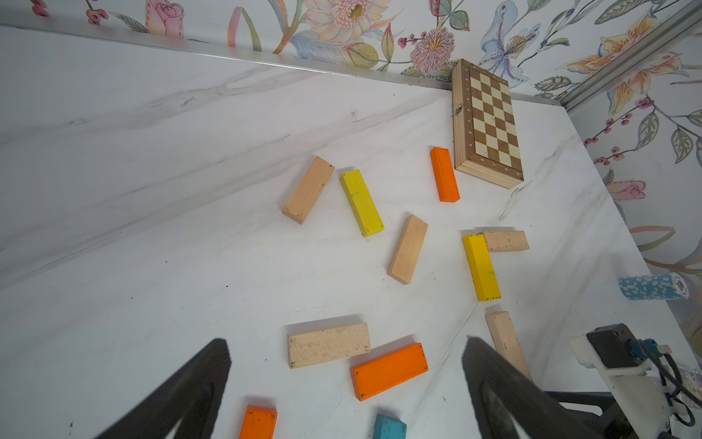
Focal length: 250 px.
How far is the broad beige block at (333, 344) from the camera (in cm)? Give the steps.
Actual size: about 8.7 cm
Opposite edges: (289, 352), (369, 339)
Apparent size = sqrt((369 - 289)^2 + (352 - 339)^2) = 81 px
Depth = focal length * actual size / apparent size = 250 * 8.7 / 81 = 26.9 cm
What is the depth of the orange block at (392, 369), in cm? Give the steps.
Actual size: about 8.9 cm
Opposite edges: (353, 385), (425, 357)
Apparent size = sqrt((425 - 353)^2 + (385 - 357)^2) = 77 px
Depth = focal length * actual size / apparent size = 250 * 8.9 / 77 = 28.9 cm
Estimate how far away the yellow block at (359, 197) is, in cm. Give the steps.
Actual size: about 8.7 cm
Opposite edges: (349, 172), (374, 233)
Apparent size = sqrt((374 - 349)^2 + (233 - 172)^2) = 66 px
Depth = focal length * actual size / apparent size = 250 * 8.7 / 66 = 33.0 cm
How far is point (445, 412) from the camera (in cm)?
28.8
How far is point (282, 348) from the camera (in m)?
0.261
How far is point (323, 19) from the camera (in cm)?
39.3
